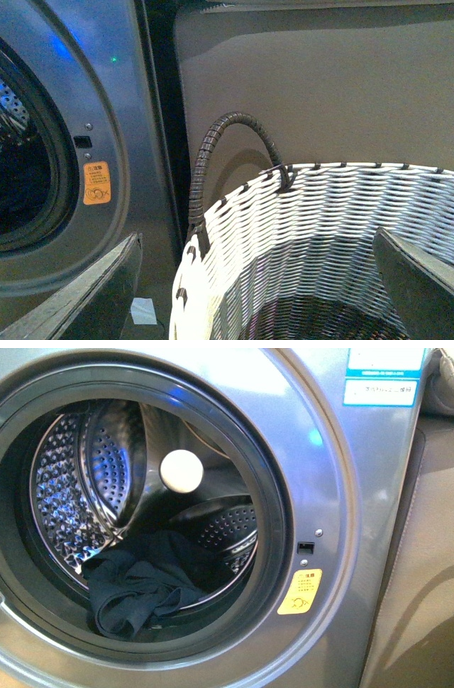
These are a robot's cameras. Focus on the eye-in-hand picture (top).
required lateral move for the white woven basket at x=319, y=234 = right
remaining fingertip advance to the white woven basket at x=319, y=234 (metres) = 0.226
